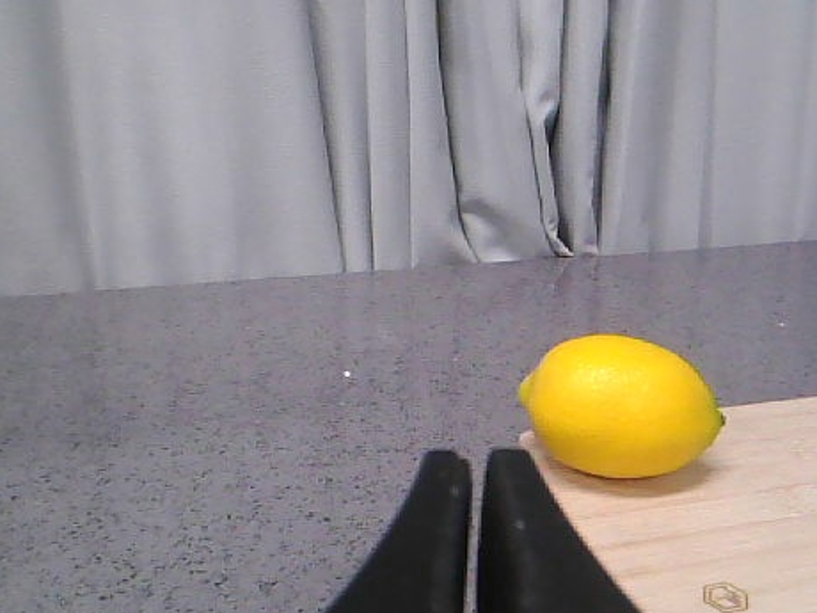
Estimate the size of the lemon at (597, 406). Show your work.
Actual size ≈ 8.5 cm
Opposite edges: (524, 406), (716, 406)
Apparent size = 716 - 524 = 192 px
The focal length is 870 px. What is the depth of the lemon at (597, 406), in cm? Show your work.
Distance = focal length × actual size / apparent size = 870 × 8.5 / 192 = 38.5 cm
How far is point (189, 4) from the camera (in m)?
0.66
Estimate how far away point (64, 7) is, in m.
0.66
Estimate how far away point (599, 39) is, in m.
0.72
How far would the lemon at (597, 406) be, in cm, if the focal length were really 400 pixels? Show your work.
Distance = focal length × actual size / apparent size = 400 × 8.5 / 192 = 17.7 cm
